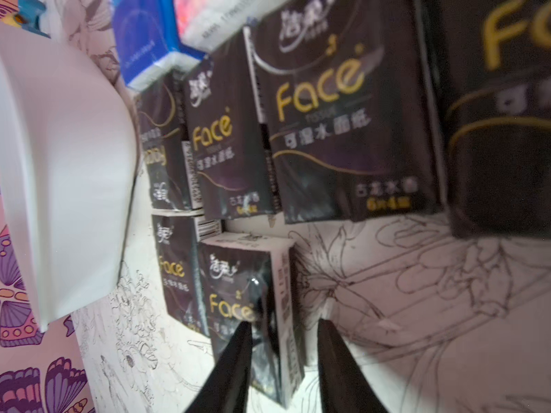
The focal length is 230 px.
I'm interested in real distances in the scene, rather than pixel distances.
How far would I have to move to get from the spot at pixel (460, 290) to the spot at pixel (105, 309) in a straight line? A rough figure will do. Use a full sentence.
The actual distance between the spot at pixel (460, 290) and the spot at pixel (105, 309) is close to 407 mm.
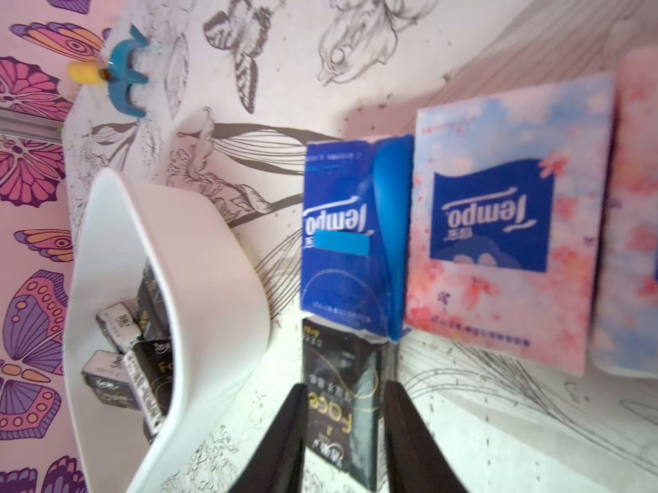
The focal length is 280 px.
How far would I have to move to get from the spot at pixel (51, 73) to the spot at pixel (615, 315) in a straight line? A rough figure will do. Use a full sentence.
The actual distance between the spot at pixel (51, 73) and the spot at pixel (615, 315) is close to 692 mm.
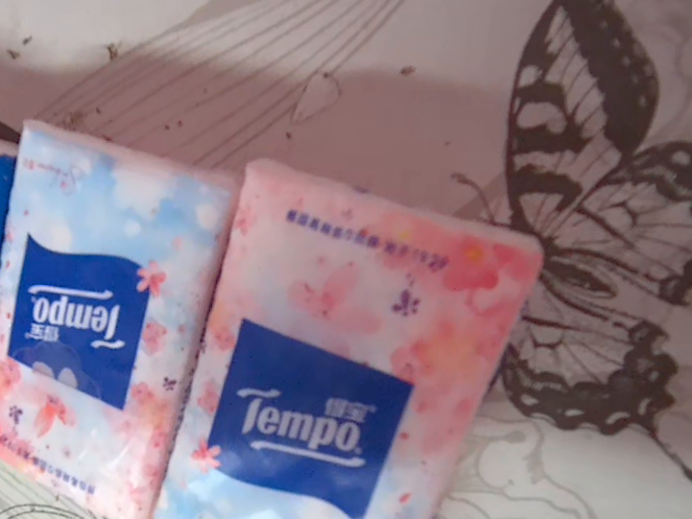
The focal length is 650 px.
How far would I have to move to get from the spot at pixel (313, 330) to the spot at pixel (674, 496) in a straight line? A rough figure will do. Use a full sentence.
The actual distance between the spot at pixel (313, 330) and the spot at pixel (674, 496) is close to 75 mm.
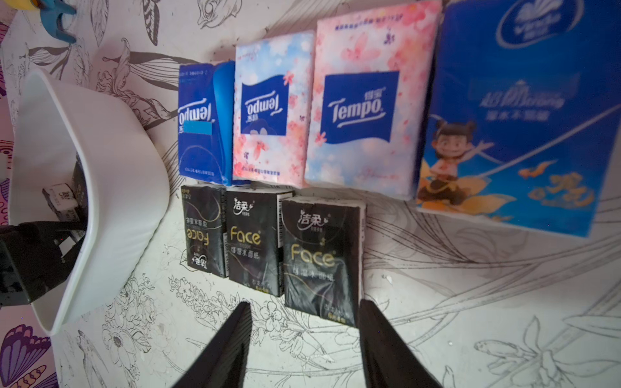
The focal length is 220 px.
How far would I have to move to get from the spot at pixel (108, 182) to the spot at pixel (378, 239) in a straight line? A rough figure will do. Use a full sentence.
The actual distance between the spot at pixel (108, 182) and the spot at pixel (378, 239) is close to 194 mm.
